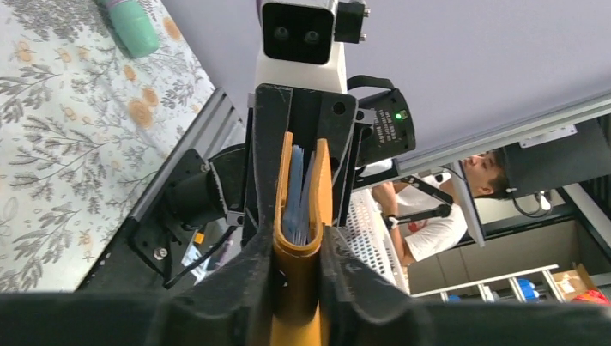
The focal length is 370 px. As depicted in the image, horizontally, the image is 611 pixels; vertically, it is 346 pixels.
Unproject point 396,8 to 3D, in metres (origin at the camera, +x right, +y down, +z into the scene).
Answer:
(0.152, -0.273, 0.621)

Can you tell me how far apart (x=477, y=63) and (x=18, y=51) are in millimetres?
663

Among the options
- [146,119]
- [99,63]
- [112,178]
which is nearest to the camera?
[112,178]

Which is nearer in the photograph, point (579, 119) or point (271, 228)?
point (271, 228)

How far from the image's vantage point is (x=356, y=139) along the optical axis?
0.240 m

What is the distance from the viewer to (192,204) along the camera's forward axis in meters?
0.441

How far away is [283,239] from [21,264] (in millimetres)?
281

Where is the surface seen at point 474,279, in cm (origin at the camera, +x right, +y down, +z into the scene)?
(200.3, 125.8, 429.6)

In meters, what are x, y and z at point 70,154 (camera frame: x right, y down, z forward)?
(-0.230, -0.018, 0.358)

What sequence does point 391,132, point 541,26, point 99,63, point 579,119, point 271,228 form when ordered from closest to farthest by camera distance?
1. point 271,228
2. point 391,132
3. point 99,63
4. point 541,26
5. point 579,119

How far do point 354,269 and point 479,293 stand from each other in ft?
14.908

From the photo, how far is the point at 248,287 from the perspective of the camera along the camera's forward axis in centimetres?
8.1

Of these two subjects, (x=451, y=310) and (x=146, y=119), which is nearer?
(x=451, y=310)

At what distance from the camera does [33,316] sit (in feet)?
0.102

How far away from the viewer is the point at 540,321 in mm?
31

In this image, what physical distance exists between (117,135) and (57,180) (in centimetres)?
10.3

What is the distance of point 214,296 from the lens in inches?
2.95

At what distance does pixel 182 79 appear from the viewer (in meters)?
0.598

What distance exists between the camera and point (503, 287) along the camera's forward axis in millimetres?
4010

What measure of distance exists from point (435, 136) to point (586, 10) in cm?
30.8

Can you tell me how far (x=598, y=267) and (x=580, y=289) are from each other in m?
0.476

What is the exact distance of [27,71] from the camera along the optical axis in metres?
0.347

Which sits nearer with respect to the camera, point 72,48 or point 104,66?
point 72,48
